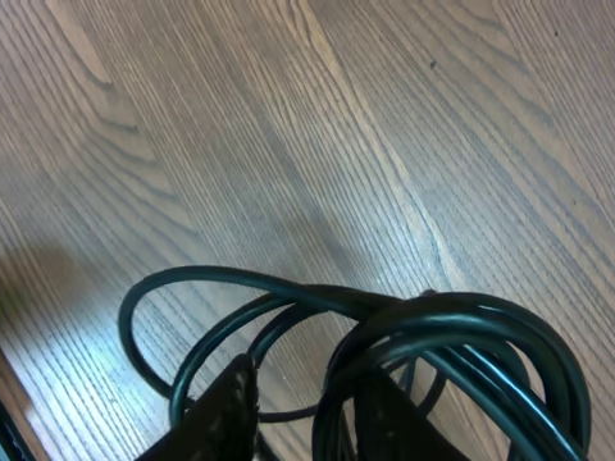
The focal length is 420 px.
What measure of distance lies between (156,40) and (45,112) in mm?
104

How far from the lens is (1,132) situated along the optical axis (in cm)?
32.6

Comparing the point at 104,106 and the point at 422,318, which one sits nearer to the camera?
the point at 422,318

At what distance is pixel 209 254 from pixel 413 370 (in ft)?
0.60

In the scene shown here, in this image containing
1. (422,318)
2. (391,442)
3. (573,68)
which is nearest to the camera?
(391,442)

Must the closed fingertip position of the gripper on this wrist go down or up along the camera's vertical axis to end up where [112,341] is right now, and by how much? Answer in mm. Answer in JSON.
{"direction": "down", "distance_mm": 54}

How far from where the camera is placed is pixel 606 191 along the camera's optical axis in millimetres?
321

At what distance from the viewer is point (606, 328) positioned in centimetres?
32.4

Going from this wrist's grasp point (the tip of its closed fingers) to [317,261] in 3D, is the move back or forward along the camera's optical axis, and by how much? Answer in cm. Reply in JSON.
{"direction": "forward", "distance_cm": 22.9}

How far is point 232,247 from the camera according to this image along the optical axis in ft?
1.07

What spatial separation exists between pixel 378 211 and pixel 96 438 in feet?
0.94

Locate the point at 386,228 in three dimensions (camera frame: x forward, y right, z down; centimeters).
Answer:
(32.3, 6.1, -0.2)

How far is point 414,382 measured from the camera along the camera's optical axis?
32.7 cm

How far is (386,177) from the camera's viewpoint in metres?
0.32

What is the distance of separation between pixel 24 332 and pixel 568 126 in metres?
0.46

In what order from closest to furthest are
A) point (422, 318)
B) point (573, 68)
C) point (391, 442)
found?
point (391, 442)
point (422, 318)
point (573, 68)

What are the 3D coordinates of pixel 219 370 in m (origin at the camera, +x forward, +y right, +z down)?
(0.326, -0.069, 0.110)

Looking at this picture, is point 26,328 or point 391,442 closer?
point 391,442

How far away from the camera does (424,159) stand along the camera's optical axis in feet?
1.05

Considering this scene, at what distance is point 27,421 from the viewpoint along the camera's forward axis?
33.0cm

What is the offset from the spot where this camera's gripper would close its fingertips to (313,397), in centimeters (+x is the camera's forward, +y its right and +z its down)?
(23.2, 0.5, 9.8)

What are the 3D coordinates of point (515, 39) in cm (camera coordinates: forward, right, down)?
(31.9, 16.1, -14.8)

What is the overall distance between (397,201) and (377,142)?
0.158 ft

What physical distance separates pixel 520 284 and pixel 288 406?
20.5 cm

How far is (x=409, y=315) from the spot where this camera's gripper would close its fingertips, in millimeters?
28

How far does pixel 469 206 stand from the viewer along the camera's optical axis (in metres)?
0.32

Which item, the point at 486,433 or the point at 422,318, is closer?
the point at 422,318
